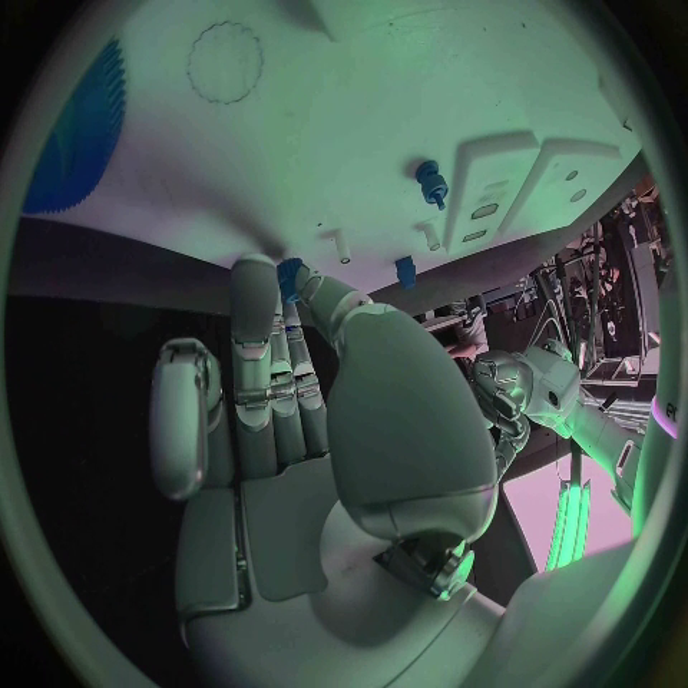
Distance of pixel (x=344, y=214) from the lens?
Roughly 106 millimeters.
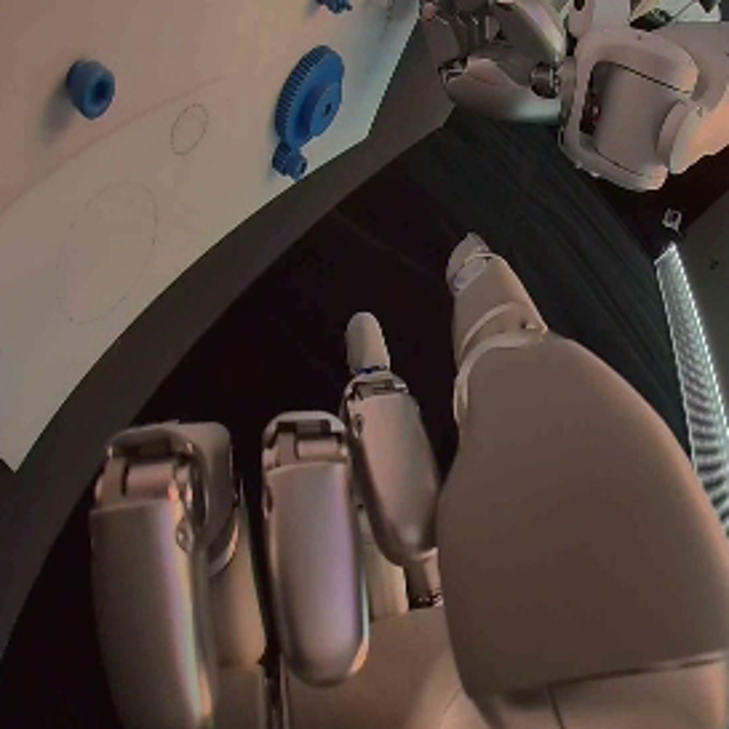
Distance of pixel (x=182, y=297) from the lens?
Roughly 258 millimeters.
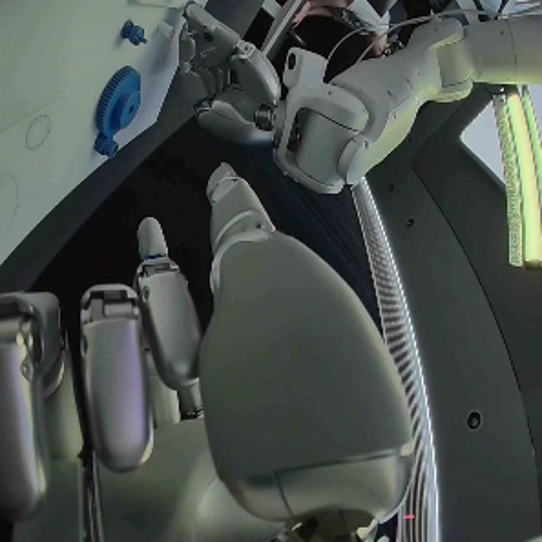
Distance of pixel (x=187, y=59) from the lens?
Roughly 233 millimeters.
